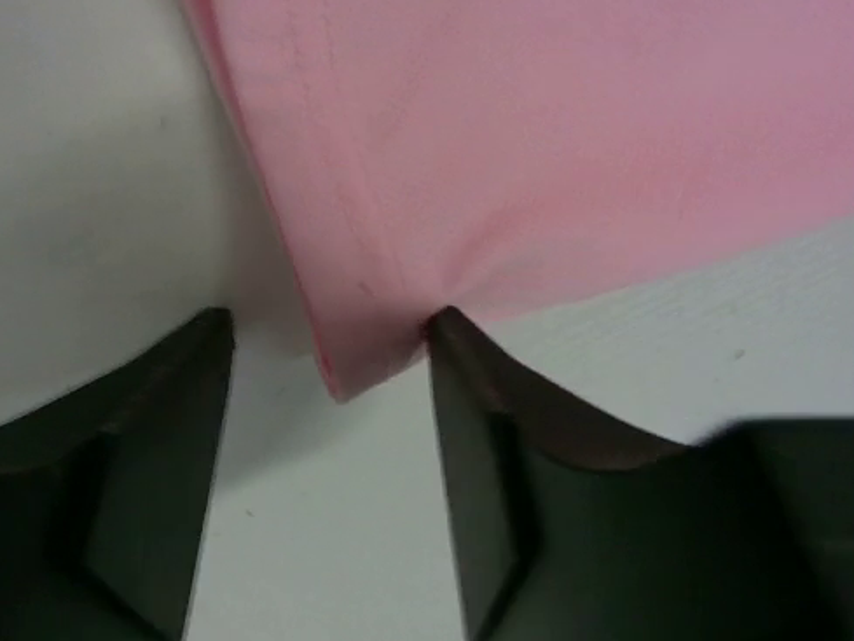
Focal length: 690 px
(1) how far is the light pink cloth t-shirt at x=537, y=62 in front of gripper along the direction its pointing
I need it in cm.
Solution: 3.7cm
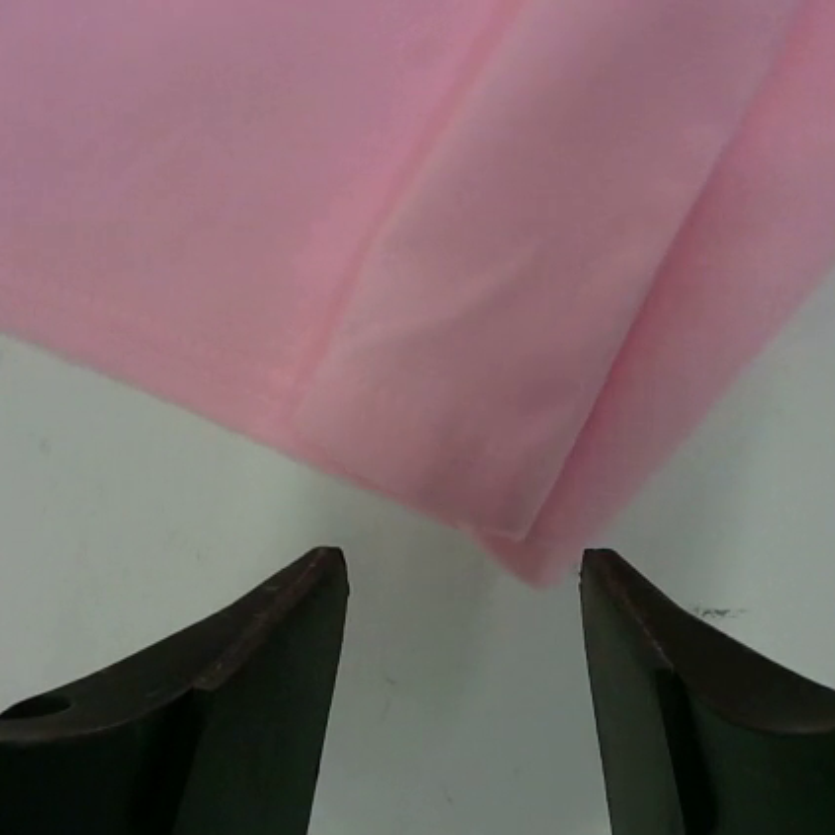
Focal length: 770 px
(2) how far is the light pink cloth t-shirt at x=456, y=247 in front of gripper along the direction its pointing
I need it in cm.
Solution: 5.8cm
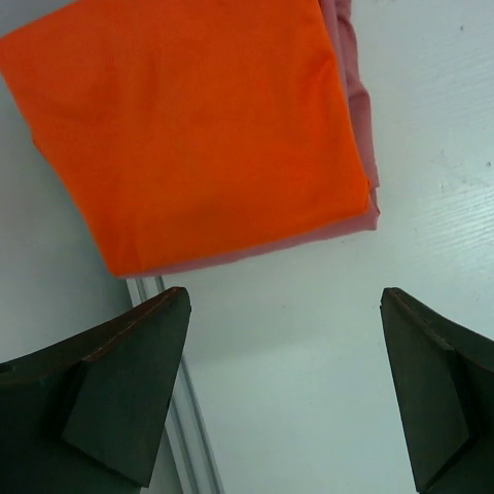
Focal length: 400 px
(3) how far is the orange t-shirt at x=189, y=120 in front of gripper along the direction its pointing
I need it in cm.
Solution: 17.8cm
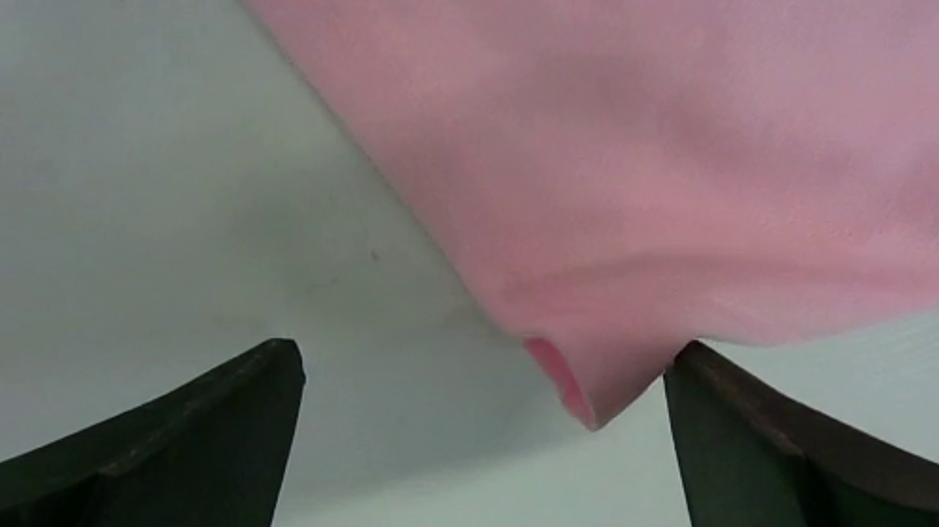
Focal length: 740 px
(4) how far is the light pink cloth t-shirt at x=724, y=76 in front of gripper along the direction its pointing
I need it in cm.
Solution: 3.5cm
